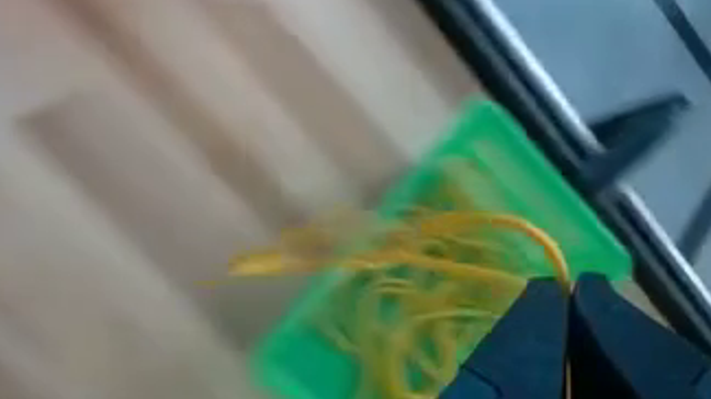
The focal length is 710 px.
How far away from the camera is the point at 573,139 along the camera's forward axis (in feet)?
1.252

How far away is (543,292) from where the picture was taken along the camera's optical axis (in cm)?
9.2

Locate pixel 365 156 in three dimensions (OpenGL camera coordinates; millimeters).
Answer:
(6, 21, -348)

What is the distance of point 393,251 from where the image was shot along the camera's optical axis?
13.00 inches

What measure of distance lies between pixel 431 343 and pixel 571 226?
3.44 inches

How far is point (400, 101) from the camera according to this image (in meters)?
0.361

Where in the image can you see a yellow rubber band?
[415, 255]

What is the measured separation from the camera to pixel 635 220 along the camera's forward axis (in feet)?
1.284

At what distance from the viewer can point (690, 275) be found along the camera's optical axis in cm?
40.3

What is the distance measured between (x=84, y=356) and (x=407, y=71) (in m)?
0.192

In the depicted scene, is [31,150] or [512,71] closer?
[31,150]

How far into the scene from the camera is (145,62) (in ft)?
1.036

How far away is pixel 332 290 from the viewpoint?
12.58 inches

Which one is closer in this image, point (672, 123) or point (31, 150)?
point (31, 150)

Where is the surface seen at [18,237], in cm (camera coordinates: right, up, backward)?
(-11.8, -1.4, -28.7)

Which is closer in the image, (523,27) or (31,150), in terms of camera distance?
(31,150)

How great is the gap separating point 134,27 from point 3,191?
0.270 feet

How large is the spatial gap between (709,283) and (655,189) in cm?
28.8
